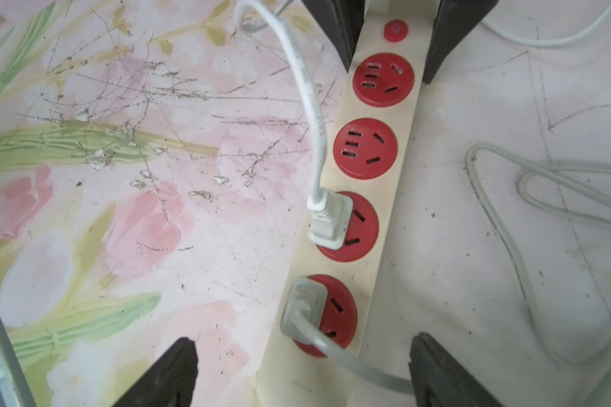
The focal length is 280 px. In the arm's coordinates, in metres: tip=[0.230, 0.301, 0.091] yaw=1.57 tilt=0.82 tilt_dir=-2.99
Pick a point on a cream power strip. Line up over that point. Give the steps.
Cream power strip: at (315, 395)
Spot straight below the gripper: (308, 343)
Error right in the picture ≈ -0.001 m
Error up in the picture ≈ -0.025 m
Picture right, in the arm's axes = (cos(yaw), sin(yaw)) = (cos(1.57), sin(1.57)) = (0.001, 1.000)
Picture up, in the arm's axes = (-sin(yaw), cos(yaw)) = (-1.000, 0.001)
Move = error right × picture right + error up × picture up = -0.001 × (0.001, 1.000) + (-0.025) × (-1.000, 0.001) = (0.025, -0.001) m
Target = tip + move = (0.230, 0.301) + (0.025, -0.001) = (0.255, 0.300) m
Length of the move = √(0.025² + (-0.001)²) = 0.025 m
Lined up to begin with (within 0.02 m)? 0.025 ≥ 0.02, so no
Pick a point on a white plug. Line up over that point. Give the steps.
White plug: at (330, 222)
Spot straight below the gripper: (308, 343)
Error right in the picture ≈ 0.010 m
Error up in the picture ≈ 0.047 m
Picture right, in the arm's axes = (cos(yaw), sin(yaw)) = (cos(1.57), sin(1.57)) = (0.001, 1.000)
Picture up, in the arm's axes = (-sin(yaw), cos(yaw)) = (-1.000, 0.001)
Move = error right × picture right + error up × picture up = 0.010 × (0.001, 1.000) + 0.047 × (-1.000, 0.001) = (-0.047, 0.010) m
Target = tip + move = (0.230, 0.301) + (-0.047, 0.010) = (0.183, 0.311) m
Length of the move = √((-0.047)² + 0.010²) = 0.048 m
Lined up to begin with (within 0.02 m)? 0.048 ≥ 0.02, so no
